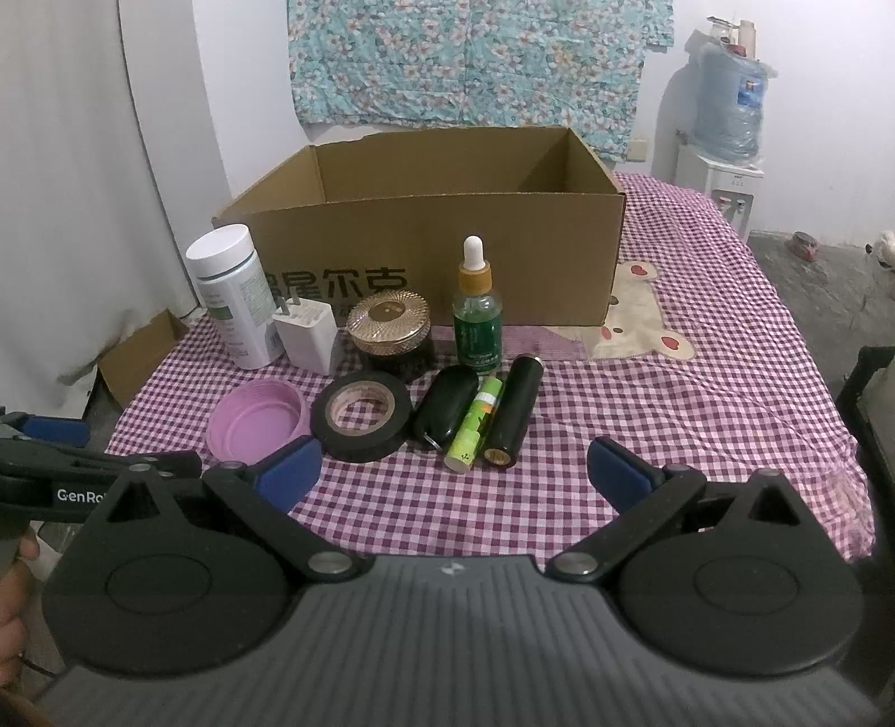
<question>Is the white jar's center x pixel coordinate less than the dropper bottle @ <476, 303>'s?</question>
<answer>yes</answer>
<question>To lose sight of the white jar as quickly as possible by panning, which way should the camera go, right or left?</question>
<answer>right</answer>
